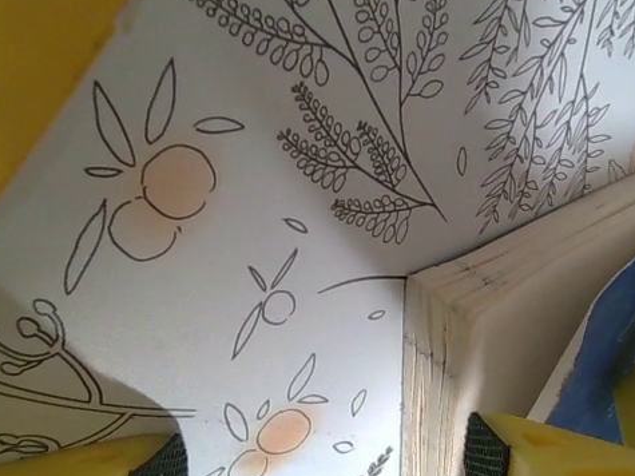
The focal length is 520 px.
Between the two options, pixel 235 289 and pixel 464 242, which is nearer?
pixel 235 289

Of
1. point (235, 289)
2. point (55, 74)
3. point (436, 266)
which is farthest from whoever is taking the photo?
point (436, 266)

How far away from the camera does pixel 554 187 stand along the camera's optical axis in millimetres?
115

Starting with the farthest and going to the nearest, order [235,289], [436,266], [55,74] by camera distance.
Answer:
[436,266], [235,289], [55,74]

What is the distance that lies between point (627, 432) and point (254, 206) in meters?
0.126

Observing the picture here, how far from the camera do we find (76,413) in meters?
0.074

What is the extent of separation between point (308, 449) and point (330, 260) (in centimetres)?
4.3

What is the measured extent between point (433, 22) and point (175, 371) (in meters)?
0.066

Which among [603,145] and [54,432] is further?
[603,145]

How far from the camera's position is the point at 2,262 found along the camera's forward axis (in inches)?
2.39

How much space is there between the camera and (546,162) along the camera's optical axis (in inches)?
4.32

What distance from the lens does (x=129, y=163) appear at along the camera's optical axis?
0.064 meters

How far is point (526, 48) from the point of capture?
0.304ft

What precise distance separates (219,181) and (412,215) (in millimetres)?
38

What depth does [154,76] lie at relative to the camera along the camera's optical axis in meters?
0.062

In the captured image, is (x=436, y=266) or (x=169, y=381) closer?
(x=169, y=381)

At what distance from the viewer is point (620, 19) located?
103 millimetres

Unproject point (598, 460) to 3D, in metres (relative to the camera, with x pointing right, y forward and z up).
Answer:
(0.039, 0.071, -0.031)

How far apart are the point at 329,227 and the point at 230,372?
29 mm

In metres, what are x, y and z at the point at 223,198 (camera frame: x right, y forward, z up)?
(-0.013, 0.071, 0.005)

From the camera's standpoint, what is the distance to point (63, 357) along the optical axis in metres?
0.070

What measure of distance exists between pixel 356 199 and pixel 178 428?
0.156ft

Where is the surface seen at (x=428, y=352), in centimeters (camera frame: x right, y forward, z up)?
(2.2, 10.4, -2.3)
